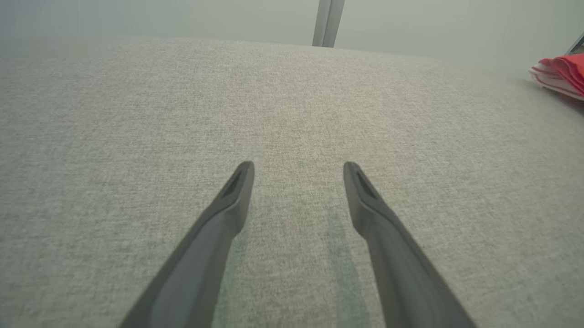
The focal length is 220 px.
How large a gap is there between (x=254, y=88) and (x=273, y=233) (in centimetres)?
13.4

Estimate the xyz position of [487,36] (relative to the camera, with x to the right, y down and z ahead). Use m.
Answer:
(0.654, -0.403, 0.712)

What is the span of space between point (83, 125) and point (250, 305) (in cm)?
15.7

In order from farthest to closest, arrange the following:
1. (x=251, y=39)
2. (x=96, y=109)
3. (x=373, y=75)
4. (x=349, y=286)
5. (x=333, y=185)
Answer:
(x=251, y=39)
(x=373, y=75)
(x=96, y=109)
(x=333, y=185)
(x=349, y=286)

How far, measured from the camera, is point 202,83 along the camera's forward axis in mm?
194

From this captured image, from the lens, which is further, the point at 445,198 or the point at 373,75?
the point at 373,75

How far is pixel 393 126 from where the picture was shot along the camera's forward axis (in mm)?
182

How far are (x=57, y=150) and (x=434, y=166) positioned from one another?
0.801 ft

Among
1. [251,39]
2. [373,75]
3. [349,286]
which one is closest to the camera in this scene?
[349,286]

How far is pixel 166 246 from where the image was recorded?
0.327 feet

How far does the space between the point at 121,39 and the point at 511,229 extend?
0.403 metres

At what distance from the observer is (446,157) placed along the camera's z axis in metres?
0.165

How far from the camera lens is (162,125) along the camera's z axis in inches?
5.94

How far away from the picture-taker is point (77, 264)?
0.294 feet

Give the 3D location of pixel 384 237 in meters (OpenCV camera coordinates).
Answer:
(0.028, 0.025, 0.067)

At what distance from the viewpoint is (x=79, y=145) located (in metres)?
0.131

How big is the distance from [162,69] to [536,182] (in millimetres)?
327

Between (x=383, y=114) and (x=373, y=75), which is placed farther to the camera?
(x=373, y=75)

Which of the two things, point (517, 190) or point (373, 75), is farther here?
point (373, 75)

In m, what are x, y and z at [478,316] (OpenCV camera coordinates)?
(0.087, 0.074, 0.097)

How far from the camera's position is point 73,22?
48.8cm

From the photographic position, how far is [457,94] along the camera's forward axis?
245mm

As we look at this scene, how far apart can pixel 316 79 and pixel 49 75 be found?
24.2cm
